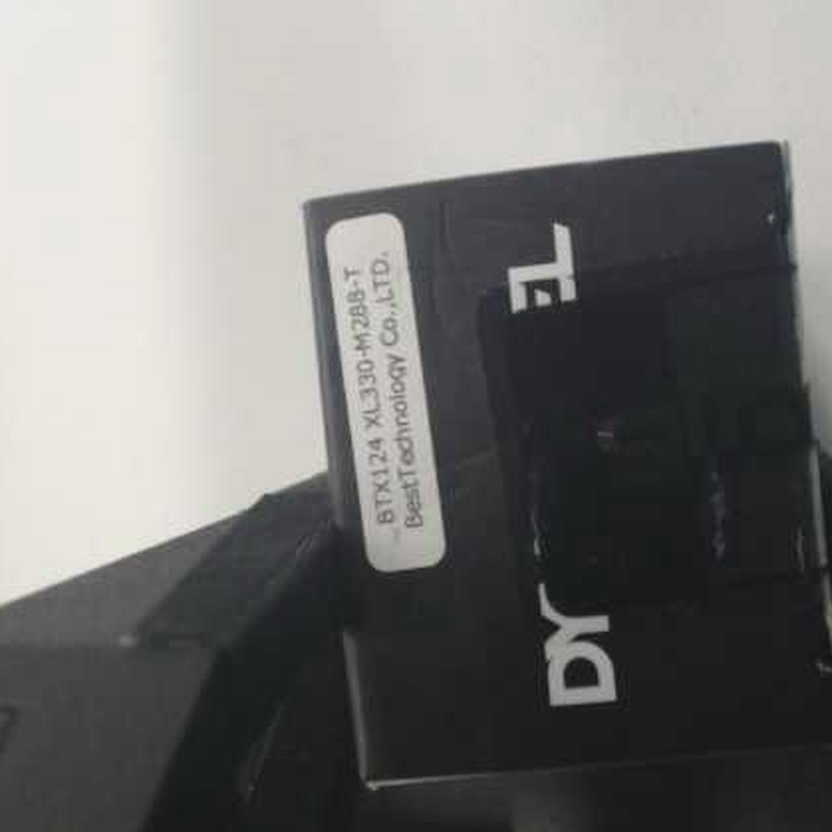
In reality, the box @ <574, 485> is 4.4 cm wide.
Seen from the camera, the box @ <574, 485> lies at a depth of 11.5 cm.
